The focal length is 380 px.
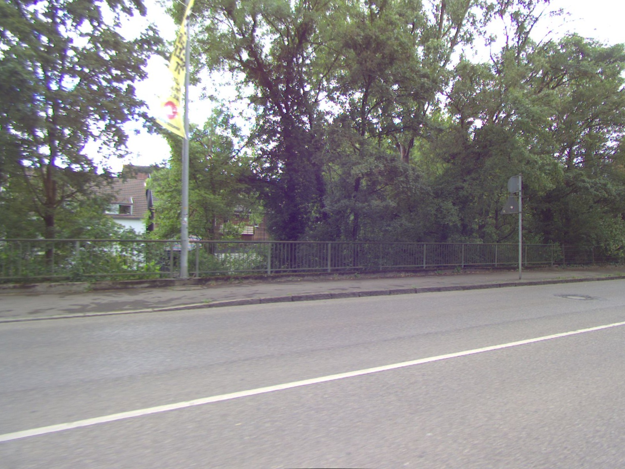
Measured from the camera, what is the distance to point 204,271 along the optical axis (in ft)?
39.8

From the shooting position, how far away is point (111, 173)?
437 inches

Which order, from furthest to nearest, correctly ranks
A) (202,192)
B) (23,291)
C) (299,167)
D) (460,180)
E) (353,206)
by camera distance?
(299,167) > (460,180) > (202,192) > (353,206) > (23,291)

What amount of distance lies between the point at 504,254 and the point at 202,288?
13788 mm

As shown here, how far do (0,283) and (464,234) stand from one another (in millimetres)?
17986

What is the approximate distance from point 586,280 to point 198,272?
1378cm

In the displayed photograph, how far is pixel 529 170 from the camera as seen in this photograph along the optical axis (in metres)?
14.3

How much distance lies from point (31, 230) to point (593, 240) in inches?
987

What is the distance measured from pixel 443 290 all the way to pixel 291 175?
28.4 feet

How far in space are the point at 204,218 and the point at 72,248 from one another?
427 cm

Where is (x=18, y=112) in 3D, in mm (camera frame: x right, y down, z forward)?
(-6061, -2424, 8289)

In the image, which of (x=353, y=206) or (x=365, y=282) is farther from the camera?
(x=353, y=206)

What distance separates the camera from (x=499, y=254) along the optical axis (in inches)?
675

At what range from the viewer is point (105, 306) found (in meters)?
7.48

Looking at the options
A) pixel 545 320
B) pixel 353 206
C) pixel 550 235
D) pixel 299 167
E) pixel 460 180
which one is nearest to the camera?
pixel 545 320

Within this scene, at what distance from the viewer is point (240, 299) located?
8.26 m

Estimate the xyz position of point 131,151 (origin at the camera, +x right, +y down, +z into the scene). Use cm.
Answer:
(-596, -263, 1302)

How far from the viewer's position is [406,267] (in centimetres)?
1437

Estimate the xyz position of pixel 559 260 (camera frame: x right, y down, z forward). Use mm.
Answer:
(12741, 1310, 19213)

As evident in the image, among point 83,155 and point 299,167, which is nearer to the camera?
point 83,155

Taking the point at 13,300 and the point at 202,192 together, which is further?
the point at 202,192

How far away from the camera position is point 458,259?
53.5 feet

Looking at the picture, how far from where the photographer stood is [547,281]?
13.1m
